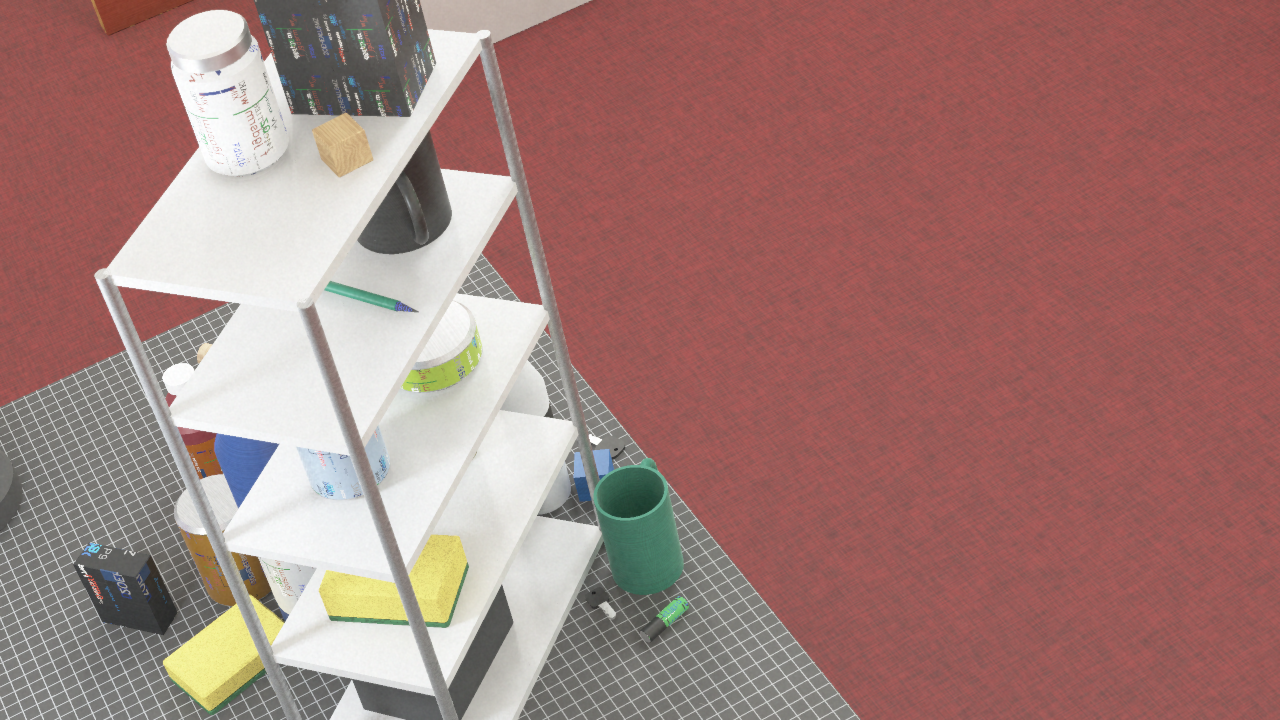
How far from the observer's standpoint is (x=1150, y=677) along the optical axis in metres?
2.650

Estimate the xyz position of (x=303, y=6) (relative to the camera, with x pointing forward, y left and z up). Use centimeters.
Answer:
(154.5, 23.7, 24.9)

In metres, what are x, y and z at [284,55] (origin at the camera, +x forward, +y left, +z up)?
(1.581, 0.256, 0.220)

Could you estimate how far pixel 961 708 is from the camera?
266.0 centimetres

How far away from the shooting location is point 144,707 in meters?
1.981

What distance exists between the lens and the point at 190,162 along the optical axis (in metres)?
1.598

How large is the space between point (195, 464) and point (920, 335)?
1.333 m

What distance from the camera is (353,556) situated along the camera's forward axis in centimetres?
167.5

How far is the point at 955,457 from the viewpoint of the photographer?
9.709 ft

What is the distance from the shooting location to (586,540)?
2.032m

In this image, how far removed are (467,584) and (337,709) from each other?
203 millimetres

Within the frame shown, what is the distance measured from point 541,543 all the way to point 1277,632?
108.5cm

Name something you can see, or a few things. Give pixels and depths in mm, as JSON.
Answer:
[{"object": "box", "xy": [126, 588], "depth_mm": 2004}, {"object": "battery", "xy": [664, 619], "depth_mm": 1944}]

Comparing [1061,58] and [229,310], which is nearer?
[229,310]

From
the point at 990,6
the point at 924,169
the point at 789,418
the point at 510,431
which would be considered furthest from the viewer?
the point at 990,6

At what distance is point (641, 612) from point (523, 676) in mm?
124

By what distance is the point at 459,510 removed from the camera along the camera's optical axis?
6.197 feet
